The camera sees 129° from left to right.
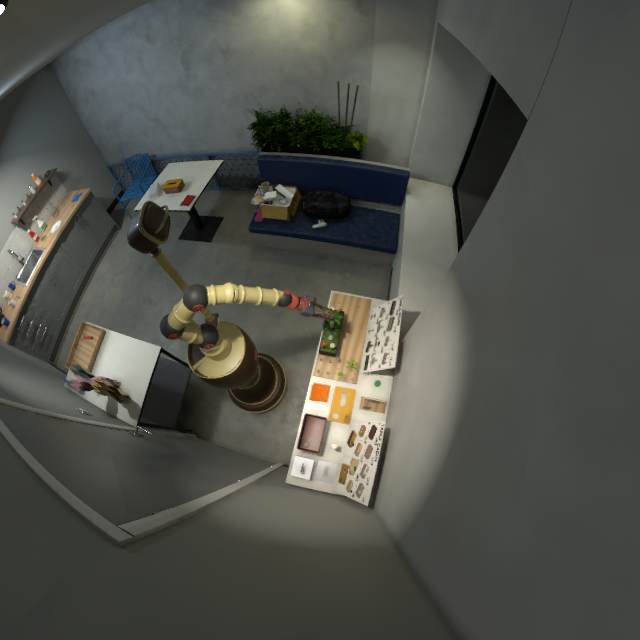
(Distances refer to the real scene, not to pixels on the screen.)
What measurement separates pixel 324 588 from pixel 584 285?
703mm

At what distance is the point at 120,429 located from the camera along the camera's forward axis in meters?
1.298

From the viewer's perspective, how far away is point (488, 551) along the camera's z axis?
11.38 inches

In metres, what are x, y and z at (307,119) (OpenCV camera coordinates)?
(-0.116, -1.859, 2.188)

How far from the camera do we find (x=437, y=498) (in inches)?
22.10

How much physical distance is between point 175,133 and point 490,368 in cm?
390.8

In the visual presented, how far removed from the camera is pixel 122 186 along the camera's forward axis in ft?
11.967

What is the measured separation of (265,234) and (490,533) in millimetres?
2986

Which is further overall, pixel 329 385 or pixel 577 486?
pixel 329 385

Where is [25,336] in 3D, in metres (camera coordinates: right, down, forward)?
(-3.479, 0.195, 2.066)

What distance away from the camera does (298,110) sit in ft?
7.586

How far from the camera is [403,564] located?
0.557 metres

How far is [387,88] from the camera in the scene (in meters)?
1.907

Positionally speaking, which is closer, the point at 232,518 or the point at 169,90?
the point at 232,518

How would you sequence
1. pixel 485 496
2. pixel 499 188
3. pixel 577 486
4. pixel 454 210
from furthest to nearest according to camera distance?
1. pixel 454 210
2. pixel 499 188
3. pixel 485 496
4. pixel 577 486

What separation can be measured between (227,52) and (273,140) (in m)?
1.077

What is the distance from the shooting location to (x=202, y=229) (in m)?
3.247

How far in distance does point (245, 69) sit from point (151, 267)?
2511 mm

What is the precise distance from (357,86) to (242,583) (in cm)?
289.2

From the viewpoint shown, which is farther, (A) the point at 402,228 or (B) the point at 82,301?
(B) the point at 82,301

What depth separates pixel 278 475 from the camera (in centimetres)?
166.0

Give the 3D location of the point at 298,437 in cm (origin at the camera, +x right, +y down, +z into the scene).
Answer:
(-12.0, 65.8, 150.0)

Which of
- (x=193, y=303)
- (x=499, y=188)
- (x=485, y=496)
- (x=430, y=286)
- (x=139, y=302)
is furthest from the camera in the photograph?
(x=139, y=302)
